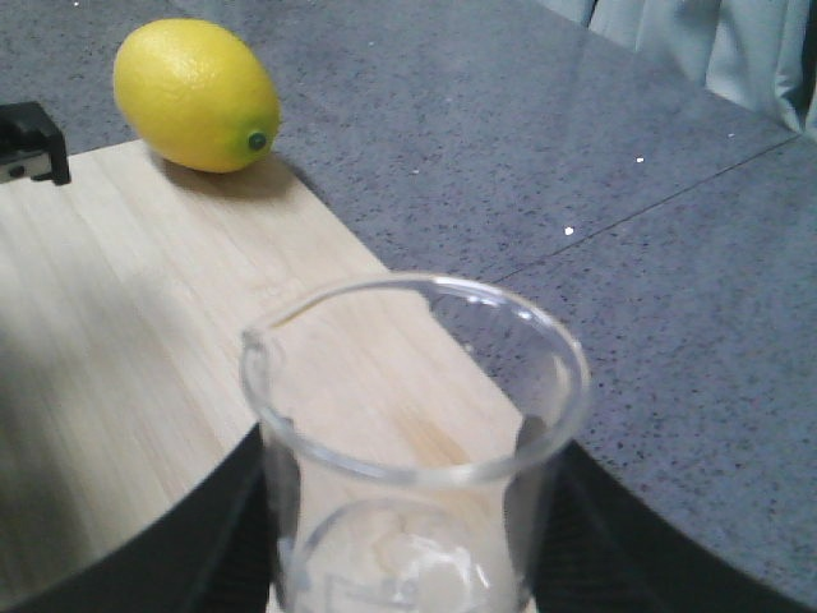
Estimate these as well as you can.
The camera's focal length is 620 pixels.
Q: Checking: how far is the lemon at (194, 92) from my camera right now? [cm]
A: Approximately 26.4 centimeters.
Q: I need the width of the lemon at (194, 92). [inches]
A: Approximately 3.0 inches.
